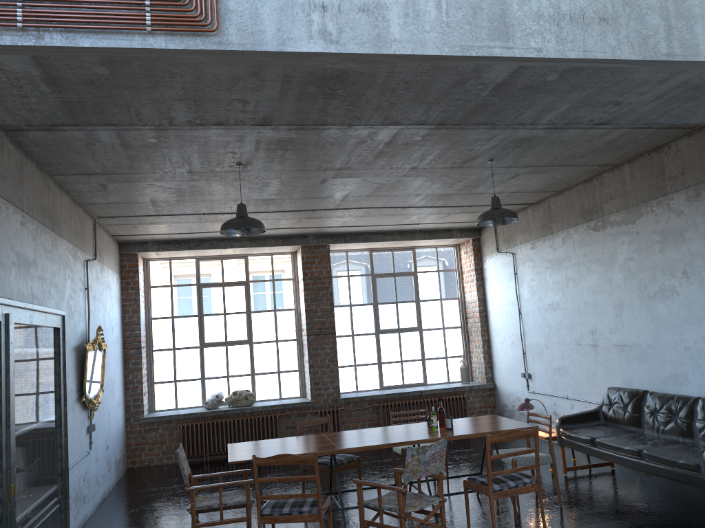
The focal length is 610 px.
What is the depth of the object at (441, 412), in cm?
659.4
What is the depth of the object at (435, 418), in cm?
652.9
